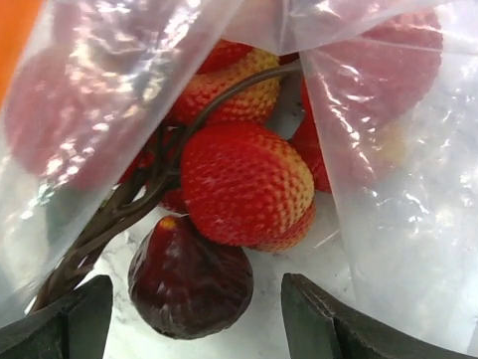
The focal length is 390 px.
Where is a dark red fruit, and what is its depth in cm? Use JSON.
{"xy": [191, 284], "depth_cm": 14.1}
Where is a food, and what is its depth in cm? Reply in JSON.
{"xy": [246, 183], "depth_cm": 12.7}
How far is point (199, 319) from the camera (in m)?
0.14
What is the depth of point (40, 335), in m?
0.09
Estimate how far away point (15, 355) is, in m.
0.08
